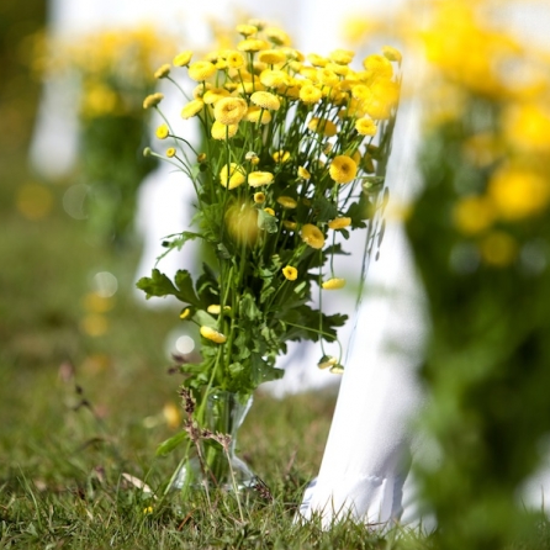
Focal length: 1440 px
> From where the camera sits, does the glass vase at (218, 448) lie nearer than the point at (466, 418)? Return a boolean.
False
> From where the camera sits, does the point at (525, 423) lie nearer than the point at (270, 243)? Return a boolean.
True
> Depth reading at the point at (273, 316)?
140 centimeters.
